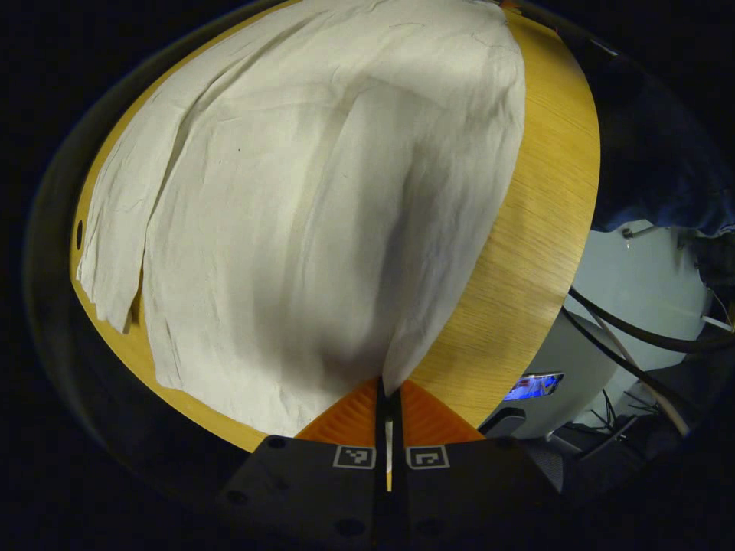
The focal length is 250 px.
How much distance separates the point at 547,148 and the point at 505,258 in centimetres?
8.6

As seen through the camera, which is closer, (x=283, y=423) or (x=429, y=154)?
(x=429, y=154)

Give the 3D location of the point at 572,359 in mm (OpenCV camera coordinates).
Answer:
(464, 218, 384)

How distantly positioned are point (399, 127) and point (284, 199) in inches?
3.05

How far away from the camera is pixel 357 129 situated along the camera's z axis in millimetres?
113

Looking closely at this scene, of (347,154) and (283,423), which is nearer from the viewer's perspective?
(347,154)

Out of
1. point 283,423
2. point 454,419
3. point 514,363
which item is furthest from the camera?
point 283,423

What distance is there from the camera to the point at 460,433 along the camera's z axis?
7.3cm

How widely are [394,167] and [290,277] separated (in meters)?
0.088

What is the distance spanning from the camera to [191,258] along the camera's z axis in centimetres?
14.0

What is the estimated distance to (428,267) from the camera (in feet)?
0.401

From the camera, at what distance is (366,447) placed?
0.065 m

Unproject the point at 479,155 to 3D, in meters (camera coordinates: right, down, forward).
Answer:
(0.058, -0.073, 0.106)

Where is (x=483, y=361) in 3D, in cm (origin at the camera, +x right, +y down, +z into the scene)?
(7.2, 6.1, 13.2)

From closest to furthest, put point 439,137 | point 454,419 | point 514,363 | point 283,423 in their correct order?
point 454,419 → point 439,137 → point 514,363 → point 283,423

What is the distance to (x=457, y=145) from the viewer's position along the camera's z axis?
107 mm

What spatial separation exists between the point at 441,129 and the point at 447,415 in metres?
0.163

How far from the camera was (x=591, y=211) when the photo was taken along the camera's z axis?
10.3 cm

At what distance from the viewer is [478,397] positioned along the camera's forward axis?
0.139 meters

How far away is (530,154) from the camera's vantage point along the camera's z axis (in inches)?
4.04

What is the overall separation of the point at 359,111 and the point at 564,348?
0.583 m

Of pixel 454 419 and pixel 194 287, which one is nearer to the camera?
pixel 454 419

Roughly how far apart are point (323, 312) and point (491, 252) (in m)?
0.100
